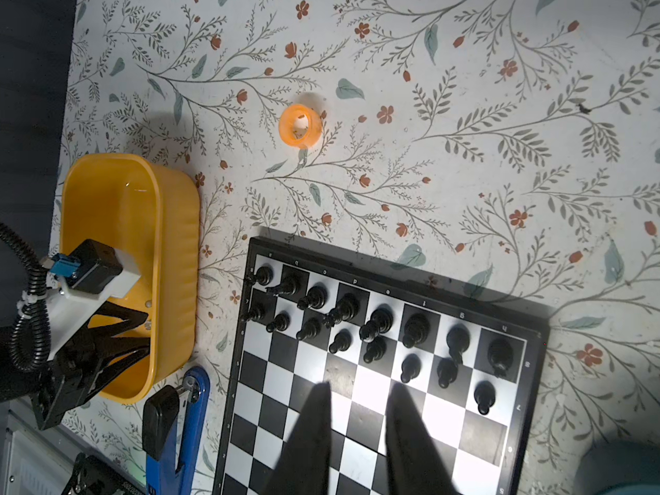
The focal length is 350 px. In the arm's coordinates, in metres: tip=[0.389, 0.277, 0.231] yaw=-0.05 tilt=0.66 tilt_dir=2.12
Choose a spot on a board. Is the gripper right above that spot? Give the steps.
Board: at (276, 368)
Where the gripper would land: (459, 284)
Gap right in the picture: about -0.176 m
Gap up in the picture: about -0.086 m
Picture right, in the arm's axes = (cos(yaw), sin(yaw)) = (cos(-0.05), sin(-0.05)) = (0.999, -0.050)
Picture up, in the arm's axes = (-sin(yaw), cos(yaw)) = (0.050, 0.999)
Move = gap right * picture right + gap up * picture up = -0.176 * (0.999, -0.050) + (-0.086) * (0.050, 0.999) = (-0.180, -0.077) m
Goal = tip + move = (0.389, 0.277) + (-0.180, -0.077) = (0.209, 0.200) m
Distance to move = sqrt((-0.180)^2 + (-0.077)^2) = 0.196 m
Lined up (within 0.02 m)? 0.196 >= 0.02, so no
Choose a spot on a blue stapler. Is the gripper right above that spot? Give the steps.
Blue stapler: at (169, 469)
Where the gripper would land: (459, 284)
Gap right in the picture: about -0.308 m
Gap up in the picture: about -0.203 m
Picture right, in the arm's axes = (cos(yaw), sin(yaw)) = (cos(-0.05), sin(-0.05)) = (0.999, -0.050)
Picture up, in the arm's axes = (-sin(yaw), cos(yaw)) = (0.050, 0.999)
Move = gap right * picture right + gap up * picture up = -0.308 * (0.999, -0.050) + (-0.203) * (0.050, 0.999) = (-0.318, -0.187) m
Goal = tip + move = (0.389, 0.277) + (-0.318, -0.187) = (0.071, 0.090) m
Distance to move = sqrt((-0.318)^2 + (-0.187)^2) = 0.369 m
Lined up (within 0.02 m)? 0.369 >= 0.02, so no
